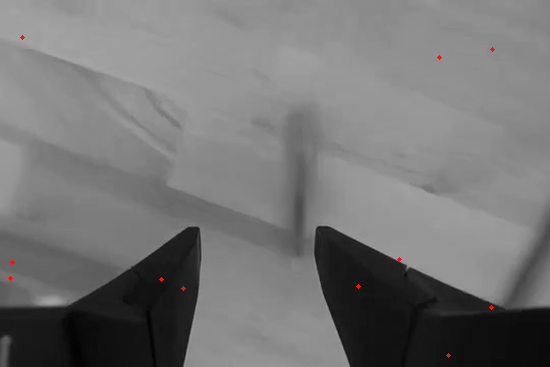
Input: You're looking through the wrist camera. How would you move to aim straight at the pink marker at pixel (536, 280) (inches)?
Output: 6.1 inches right; 2.0 inches down
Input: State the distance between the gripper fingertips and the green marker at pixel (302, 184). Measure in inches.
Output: about 3.1 inches
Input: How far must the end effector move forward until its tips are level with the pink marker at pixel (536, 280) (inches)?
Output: about 2.0 inches
